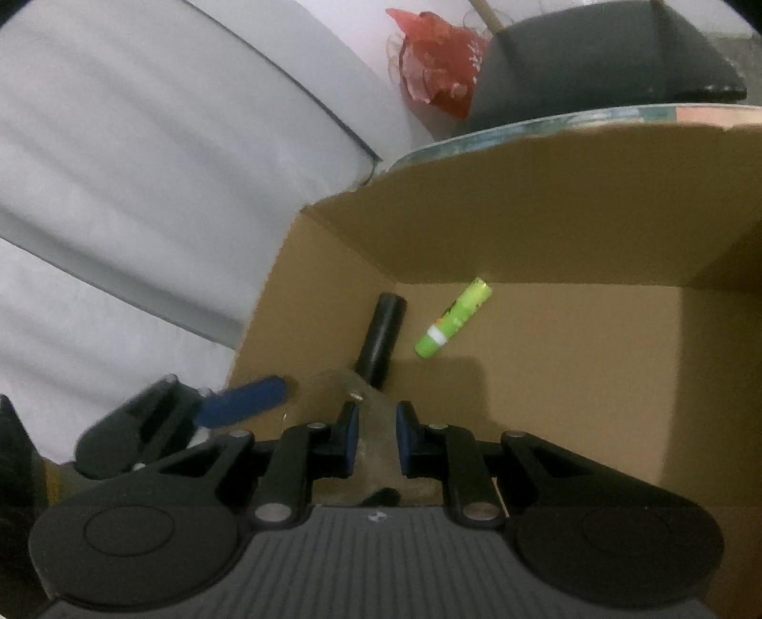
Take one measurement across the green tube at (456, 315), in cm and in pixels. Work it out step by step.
Real size ≈ 6.5 cm
Endpoints: (419, 355), (486, 284)
Apparent size = sqrt((486 - 419)^2 + (355 - 284)^2) = 98 px
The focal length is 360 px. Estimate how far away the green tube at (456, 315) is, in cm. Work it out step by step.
Depth = focal length * real size / apparent size = 360 * 6.5 / 98 = 23.9 cm
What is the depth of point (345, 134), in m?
1.14
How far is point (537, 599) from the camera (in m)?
0.04
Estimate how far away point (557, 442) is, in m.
0.17
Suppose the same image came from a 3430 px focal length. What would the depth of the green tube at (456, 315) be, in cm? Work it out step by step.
Depth = focal length * real size / apparent size = 3430 * 6.5 / 98 = 227.5 cm
